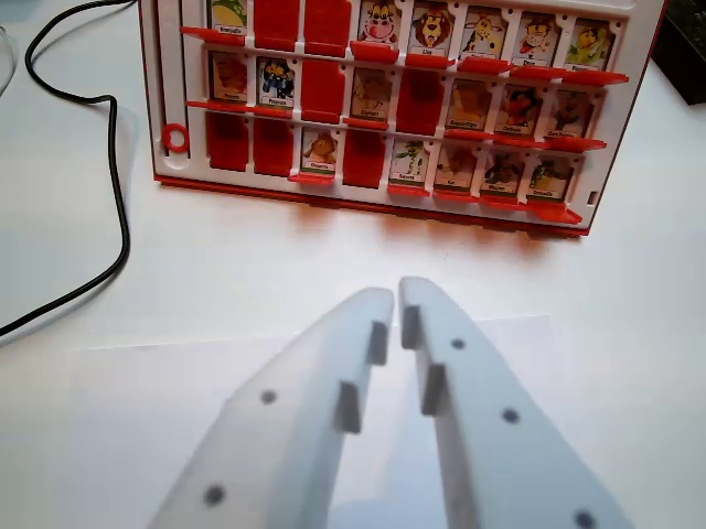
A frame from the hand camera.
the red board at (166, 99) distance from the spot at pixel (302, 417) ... 26.0 centimetres
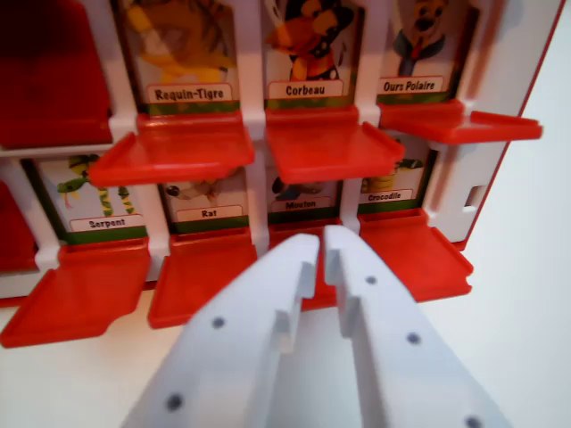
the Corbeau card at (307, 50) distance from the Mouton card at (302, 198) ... 4.6 centimetres
